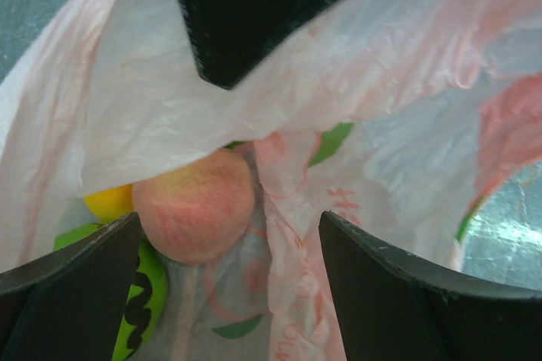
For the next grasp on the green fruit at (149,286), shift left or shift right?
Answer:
Left.
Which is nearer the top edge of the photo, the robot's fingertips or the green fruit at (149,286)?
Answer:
The robot's fingertips.
